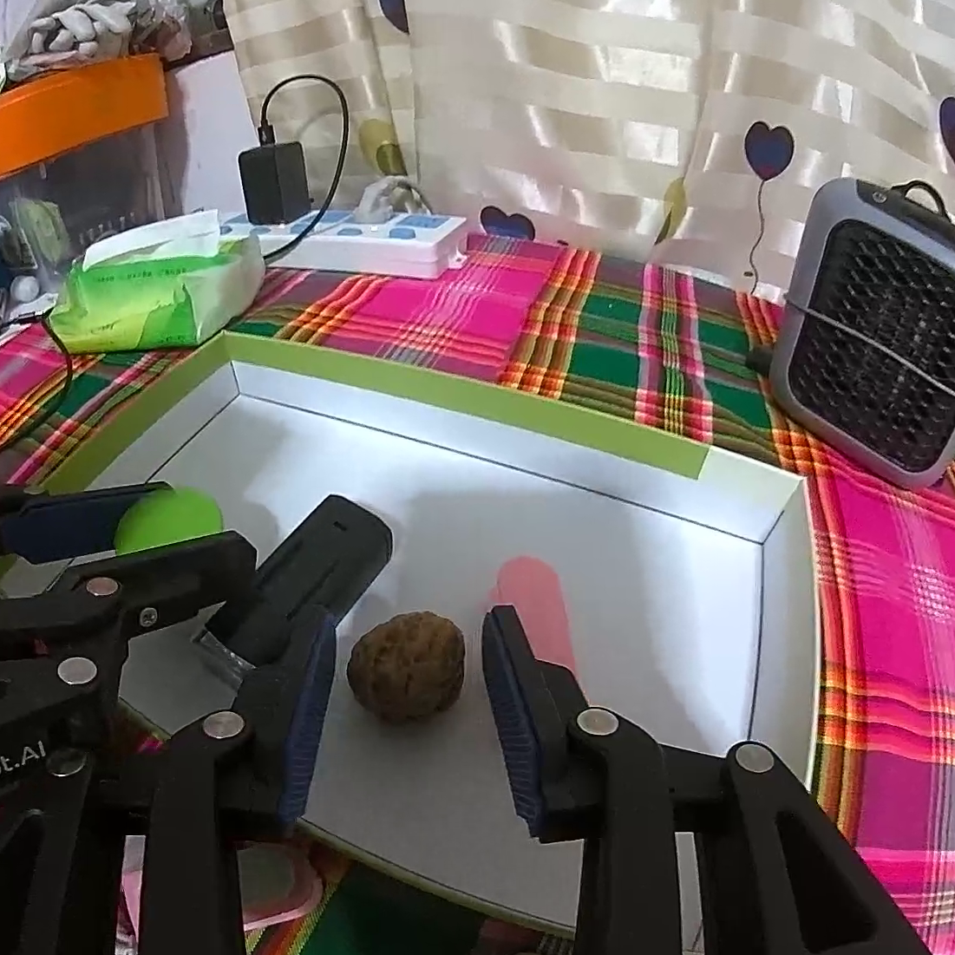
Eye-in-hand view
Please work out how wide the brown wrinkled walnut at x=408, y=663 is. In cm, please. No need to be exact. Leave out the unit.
3
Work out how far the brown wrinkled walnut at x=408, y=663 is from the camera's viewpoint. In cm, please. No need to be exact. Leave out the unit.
12
